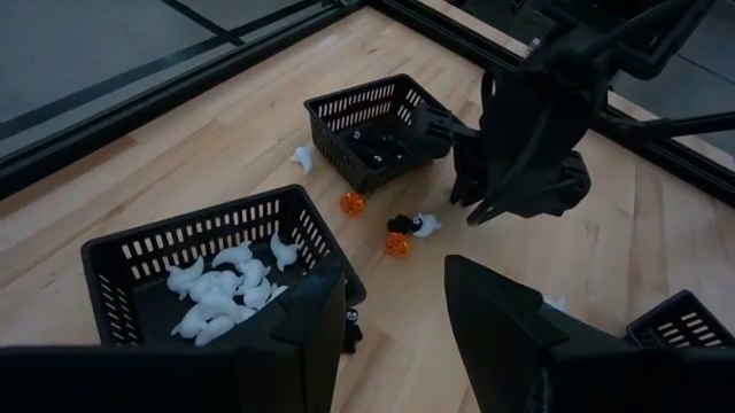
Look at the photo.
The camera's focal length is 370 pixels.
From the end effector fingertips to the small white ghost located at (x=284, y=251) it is 21.9cm.
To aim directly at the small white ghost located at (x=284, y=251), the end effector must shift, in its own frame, down.
